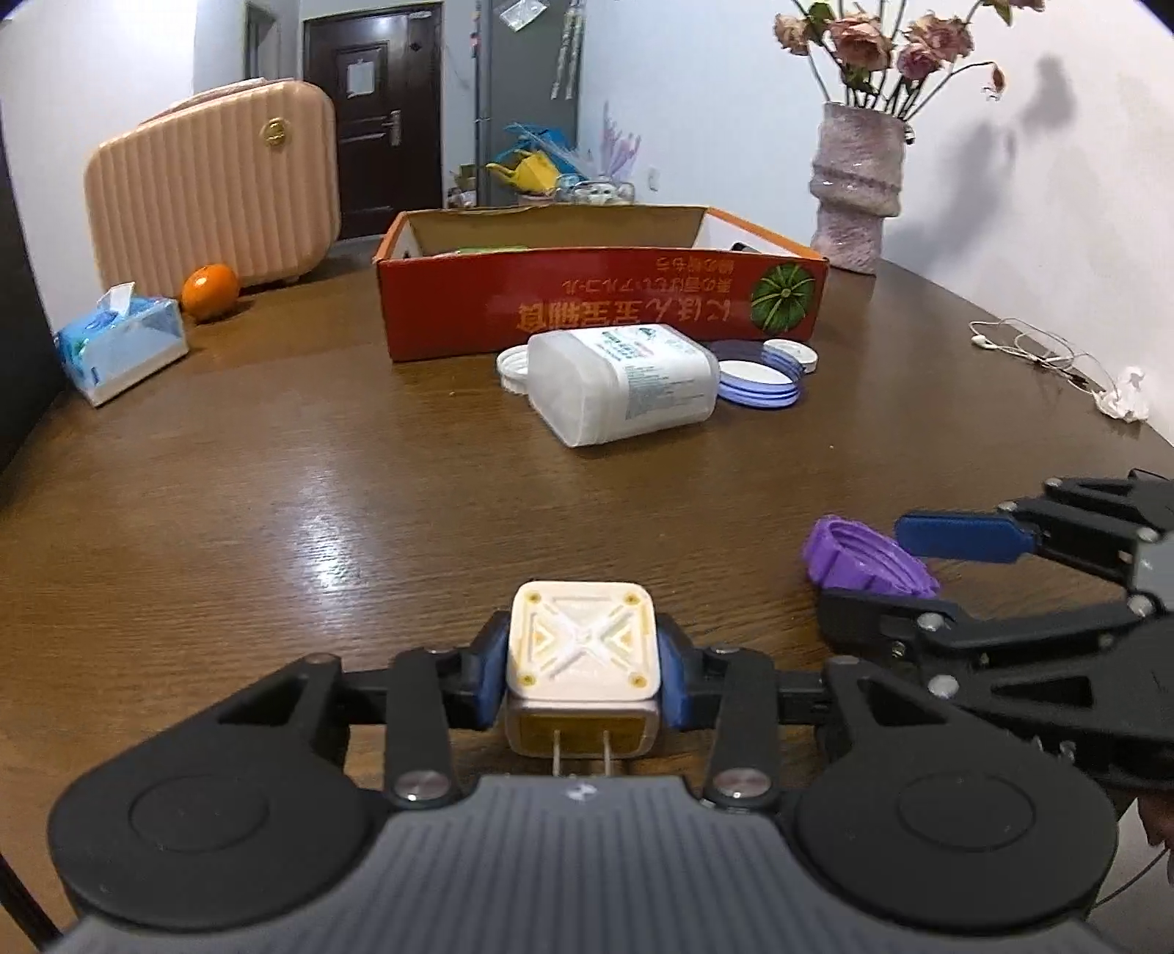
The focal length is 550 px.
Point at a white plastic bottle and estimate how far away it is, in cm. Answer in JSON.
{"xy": [624, 386], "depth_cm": 23.9}
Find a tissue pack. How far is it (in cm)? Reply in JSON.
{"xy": [122, 353], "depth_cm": 30.1}
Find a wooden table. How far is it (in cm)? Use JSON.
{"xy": [294, 478], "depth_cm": 23.5}
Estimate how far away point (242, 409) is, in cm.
28.6
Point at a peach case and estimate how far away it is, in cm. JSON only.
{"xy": [213, 184], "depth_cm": 39.8}
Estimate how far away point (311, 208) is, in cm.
45.9
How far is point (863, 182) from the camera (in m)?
0.551
